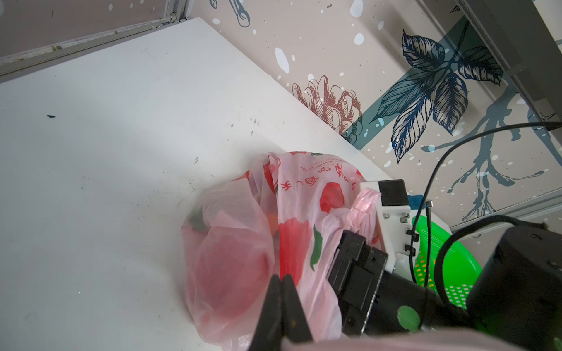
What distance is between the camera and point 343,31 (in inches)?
19.15

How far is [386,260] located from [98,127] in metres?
0.324

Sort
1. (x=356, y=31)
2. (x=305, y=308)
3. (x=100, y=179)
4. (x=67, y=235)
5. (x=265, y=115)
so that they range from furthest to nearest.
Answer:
(x=356, y=31) → (x=265, y=115) → (x=100, y=179) → (x=67, y=235) → (x=305, y=308)

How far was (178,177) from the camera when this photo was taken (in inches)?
9.97

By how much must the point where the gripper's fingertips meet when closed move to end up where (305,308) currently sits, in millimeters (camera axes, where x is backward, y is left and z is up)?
(-32, -17, -32)

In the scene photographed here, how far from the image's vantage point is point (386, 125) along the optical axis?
616 mm

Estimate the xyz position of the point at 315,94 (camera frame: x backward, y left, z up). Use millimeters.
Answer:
(-591, -106, 213)

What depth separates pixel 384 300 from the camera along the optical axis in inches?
6.35

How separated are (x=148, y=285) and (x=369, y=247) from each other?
0.201m

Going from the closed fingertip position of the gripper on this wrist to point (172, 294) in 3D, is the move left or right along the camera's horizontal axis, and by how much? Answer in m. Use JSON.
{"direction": "left", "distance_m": 0.103}

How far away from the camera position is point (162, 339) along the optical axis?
170 mm

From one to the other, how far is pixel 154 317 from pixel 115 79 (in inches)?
11.19

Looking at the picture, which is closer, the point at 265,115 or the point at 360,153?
the point at 265,115

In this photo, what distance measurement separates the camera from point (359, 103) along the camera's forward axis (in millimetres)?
589

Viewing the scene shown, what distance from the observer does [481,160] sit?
634mm

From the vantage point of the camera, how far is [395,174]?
2.368ft

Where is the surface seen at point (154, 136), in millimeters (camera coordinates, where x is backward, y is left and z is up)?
(-263, 166, 44)

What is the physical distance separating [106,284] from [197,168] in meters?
0.147

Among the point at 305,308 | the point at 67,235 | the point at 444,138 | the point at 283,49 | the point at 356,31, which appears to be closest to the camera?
the point at 305,308

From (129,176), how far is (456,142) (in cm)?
82.4

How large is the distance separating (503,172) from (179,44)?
0.995m

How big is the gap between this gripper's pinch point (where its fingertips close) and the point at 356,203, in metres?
0.132

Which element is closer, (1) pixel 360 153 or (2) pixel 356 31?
(2) pixel 356 31

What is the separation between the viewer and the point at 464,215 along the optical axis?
780 mm

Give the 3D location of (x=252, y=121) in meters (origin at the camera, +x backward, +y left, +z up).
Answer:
(-0.404, 0.057, 0.095)

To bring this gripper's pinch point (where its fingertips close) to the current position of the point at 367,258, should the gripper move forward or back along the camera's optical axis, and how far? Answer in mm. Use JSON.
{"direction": "forward", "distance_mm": 68}
